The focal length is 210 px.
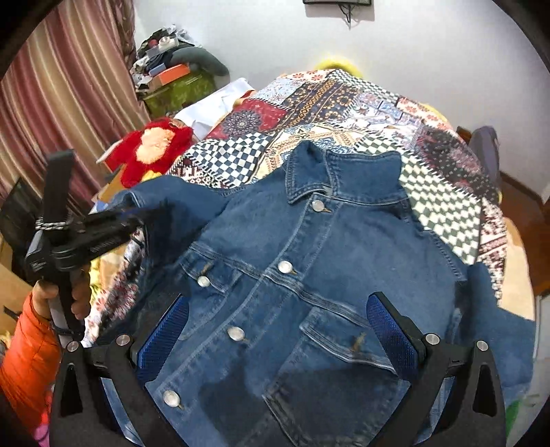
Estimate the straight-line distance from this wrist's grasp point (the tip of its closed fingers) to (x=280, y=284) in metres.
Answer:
0.12

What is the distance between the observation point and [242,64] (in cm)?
122.8

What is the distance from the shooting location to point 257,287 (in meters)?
0.25

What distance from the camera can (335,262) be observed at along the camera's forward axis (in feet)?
0.83

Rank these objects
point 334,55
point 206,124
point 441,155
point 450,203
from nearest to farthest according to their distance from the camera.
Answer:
point 450,203
point 441,155
point 206,124
point 334,55

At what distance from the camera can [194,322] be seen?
0.23m

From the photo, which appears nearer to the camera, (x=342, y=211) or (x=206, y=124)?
(x=342, y=211)

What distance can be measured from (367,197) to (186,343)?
300 mm

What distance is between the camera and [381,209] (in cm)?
26.8

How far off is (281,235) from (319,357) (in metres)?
0.17

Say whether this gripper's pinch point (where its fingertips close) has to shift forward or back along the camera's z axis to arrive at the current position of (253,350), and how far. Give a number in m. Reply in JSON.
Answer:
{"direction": "forward", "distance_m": 0.062}

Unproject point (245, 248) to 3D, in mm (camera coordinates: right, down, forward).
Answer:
(-43, 23, 293)

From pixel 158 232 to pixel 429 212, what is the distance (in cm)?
42.4

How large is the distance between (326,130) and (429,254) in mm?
312

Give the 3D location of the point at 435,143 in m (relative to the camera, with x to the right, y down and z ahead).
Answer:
(0.359, -0.202, 0.351)

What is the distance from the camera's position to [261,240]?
0.29 meters

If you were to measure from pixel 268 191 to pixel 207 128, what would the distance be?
0.54 metres

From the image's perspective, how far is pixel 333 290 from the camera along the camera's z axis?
23.6 centimetres

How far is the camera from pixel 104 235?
139 mm

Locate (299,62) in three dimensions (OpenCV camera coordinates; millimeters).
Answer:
(151, -1156, 1093)

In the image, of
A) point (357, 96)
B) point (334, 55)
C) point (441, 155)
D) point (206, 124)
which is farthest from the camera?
point (334, 55)

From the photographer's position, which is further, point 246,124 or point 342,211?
point 246,124

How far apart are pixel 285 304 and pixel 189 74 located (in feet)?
5.52

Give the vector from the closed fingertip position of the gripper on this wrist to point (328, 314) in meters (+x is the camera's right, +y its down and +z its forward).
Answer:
(0.055, 0.055, 0.089)

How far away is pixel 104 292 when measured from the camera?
0.35 m

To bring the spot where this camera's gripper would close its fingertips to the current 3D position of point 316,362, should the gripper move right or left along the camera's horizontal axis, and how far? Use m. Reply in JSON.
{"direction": "right", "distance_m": 0.038}

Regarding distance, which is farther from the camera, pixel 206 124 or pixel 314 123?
pixel 206 124
